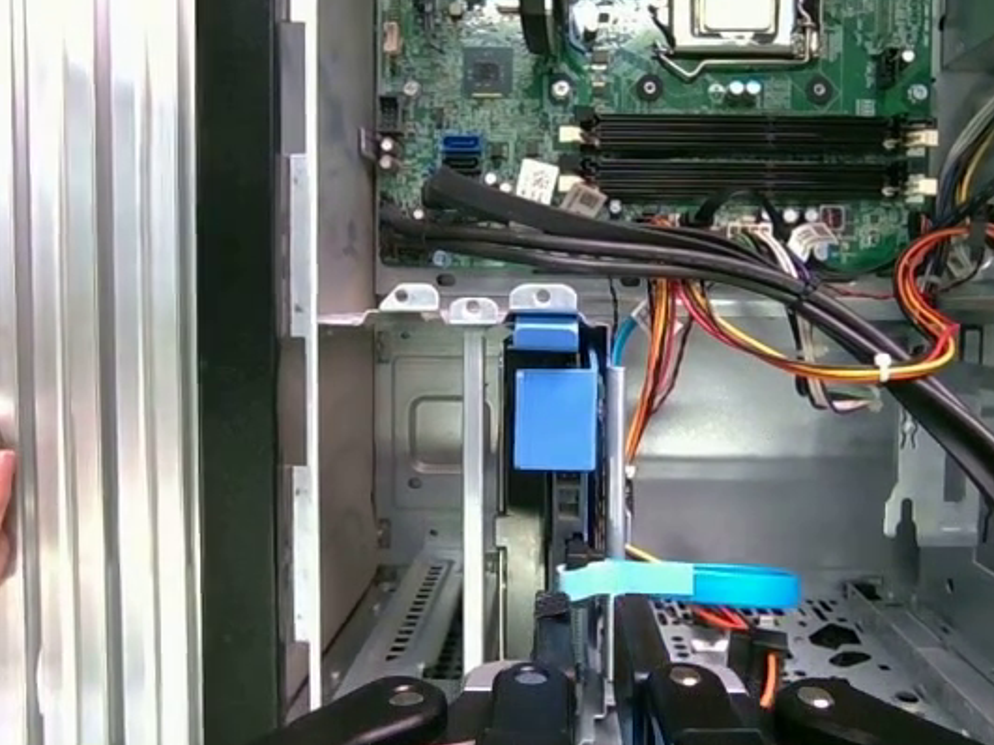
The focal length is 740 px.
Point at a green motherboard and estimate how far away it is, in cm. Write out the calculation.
Pixel: (461, 72)
Edge pixels: (379, 44), (933, 44)
Size in the image = 933 - 379 = 554 px
Real size ≈ 24.7 cm
Depth = focal length · real size / size in the image = 740 · 24.7 / 554 = 33.0 cm
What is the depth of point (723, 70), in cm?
32.8
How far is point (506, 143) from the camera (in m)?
0.330
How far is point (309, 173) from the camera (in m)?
0.180
